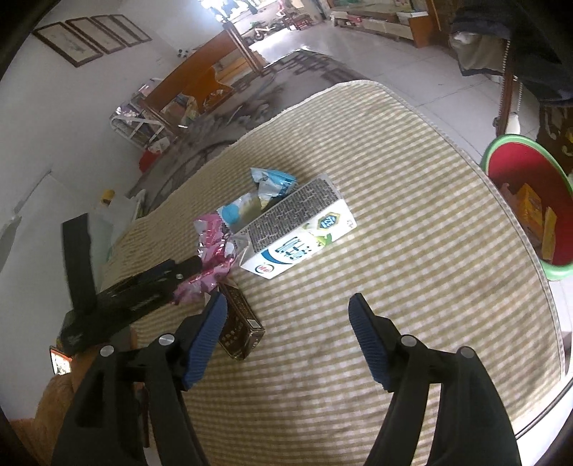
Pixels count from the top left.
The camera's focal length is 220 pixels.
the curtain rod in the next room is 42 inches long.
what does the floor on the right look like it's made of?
it looks like it's made of light-coloured tiles.
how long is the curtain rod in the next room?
the curtain rod is 42 inches long.
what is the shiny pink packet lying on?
the striped bed cover
The length of the item at (297, 233) is what, in centimetres? Digits only.
10.7
Tell me the width of the item at (297, 233) in the real world. Measure in centimetres. Digits only.
6.1
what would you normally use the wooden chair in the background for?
it's normally used for sitting on.
